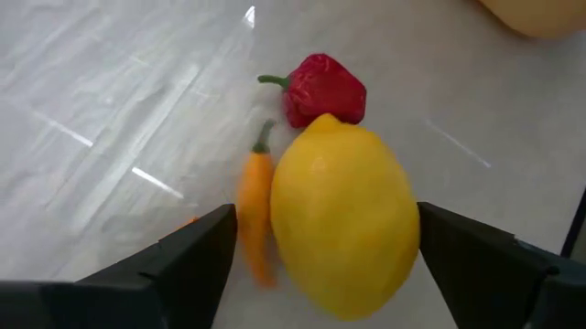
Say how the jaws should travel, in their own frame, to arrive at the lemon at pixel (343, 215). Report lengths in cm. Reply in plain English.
0.4 cm right, 1.4 cm up and 2.2 cm back, relative to the hand.

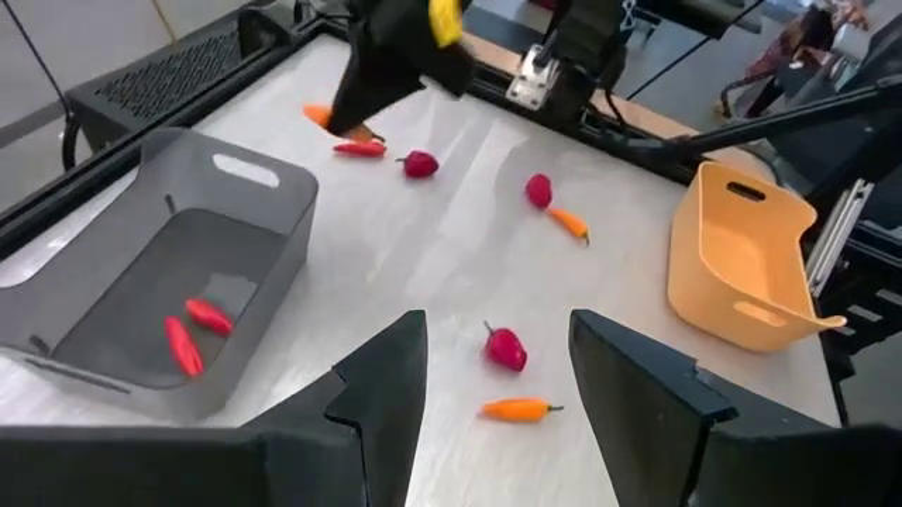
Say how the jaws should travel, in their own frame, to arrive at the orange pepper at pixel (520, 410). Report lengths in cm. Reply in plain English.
4.1 cm right, 17.9 cm down and 19.9 cm forward, relative to the hand.

